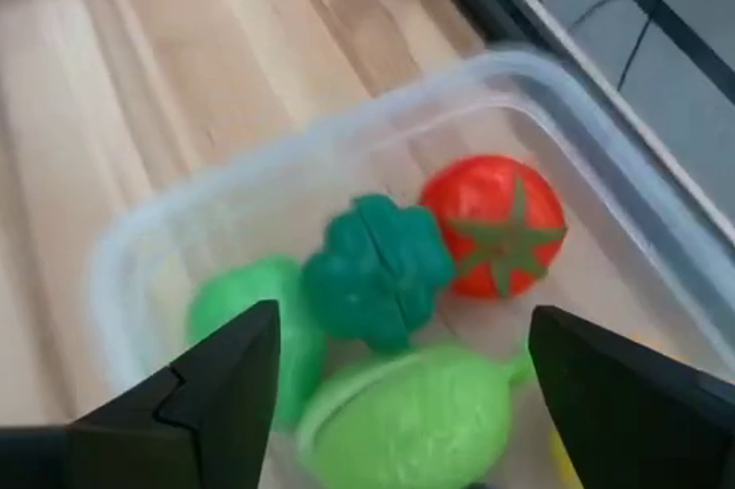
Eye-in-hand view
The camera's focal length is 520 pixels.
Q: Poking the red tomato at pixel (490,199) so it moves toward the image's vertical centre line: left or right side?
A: right
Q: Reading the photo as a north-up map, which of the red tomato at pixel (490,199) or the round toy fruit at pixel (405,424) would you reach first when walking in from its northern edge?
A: the red tomato
